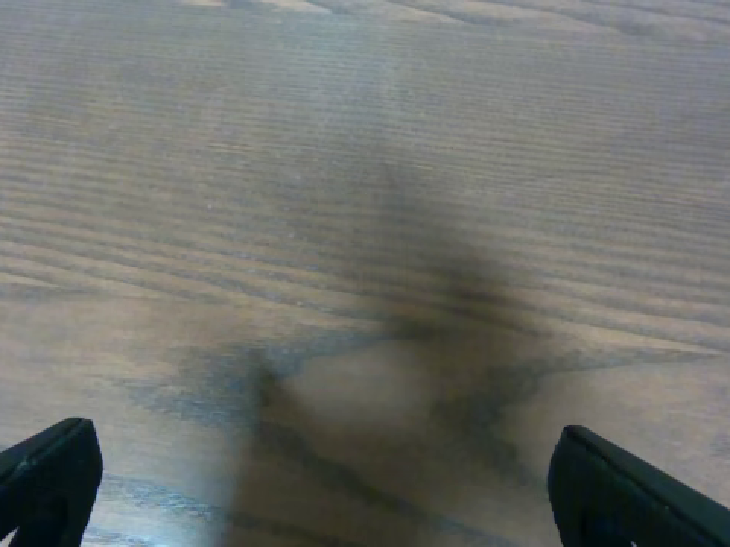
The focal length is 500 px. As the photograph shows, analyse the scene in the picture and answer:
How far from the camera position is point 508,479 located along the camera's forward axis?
18.0cm

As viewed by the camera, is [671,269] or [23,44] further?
[23,44]

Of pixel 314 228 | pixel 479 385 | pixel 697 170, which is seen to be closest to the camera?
pixel 479 385

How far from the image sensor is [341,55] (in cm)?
26.3

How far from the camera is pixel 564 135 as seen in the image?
249 mm

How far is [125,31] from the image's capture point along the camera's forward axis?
263 millimetres

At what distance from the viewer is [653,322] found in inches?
8.27

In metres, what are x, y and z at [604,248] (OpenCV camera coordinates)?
(0.103, -0.011, 0.223)

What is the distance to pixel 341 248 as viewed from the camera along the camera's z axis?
214mm

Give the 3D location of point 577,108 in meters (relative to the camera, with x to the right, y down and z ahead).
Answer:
(0.105, -0.083, 0.256)

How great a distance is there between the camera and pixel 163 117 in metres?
0.238

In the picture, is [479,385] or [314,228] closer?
[479,385]

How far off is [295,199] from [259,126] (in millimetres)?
46

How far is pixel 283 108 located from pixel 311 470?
17.0cm

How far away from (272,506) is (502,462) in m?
0.084

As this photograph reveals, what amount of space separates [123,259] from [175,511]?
105 millimetres

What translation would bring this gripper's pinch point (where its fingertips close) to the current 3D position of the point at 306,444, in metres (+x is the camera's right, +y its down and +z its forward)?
(-0.012, 0.029, 0.085)

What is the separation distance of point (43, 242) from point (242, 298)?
0.310ft

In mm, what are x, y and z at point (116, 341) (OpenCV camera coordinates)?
(-100, 27, 190)

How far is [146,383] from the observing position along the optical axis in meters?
0.184

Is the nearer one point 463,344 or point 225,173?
point 463,344

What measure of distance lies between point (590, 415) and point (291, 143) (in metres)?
0.173

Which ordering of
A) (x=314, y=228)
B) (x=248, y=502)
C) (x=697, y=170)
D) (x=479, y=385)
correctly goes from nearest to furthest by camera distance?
(x=248, y=502), (x=479, y=385), (x=314, y=228), (x=697, y=170)

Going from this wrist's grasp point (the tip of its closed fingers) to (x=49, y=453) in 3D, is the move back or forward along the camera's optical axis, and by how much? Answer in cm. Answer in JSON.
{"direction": "back", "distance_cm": 2.0}

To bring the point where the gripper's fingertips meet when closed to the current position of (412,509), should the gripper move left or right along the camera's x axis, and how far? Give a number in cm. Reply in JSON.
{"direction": "right", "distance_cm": 2.6}

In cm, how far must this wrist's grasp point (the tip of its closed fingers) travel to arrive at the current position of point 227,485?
9.6

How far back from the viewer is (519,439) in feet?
0.611
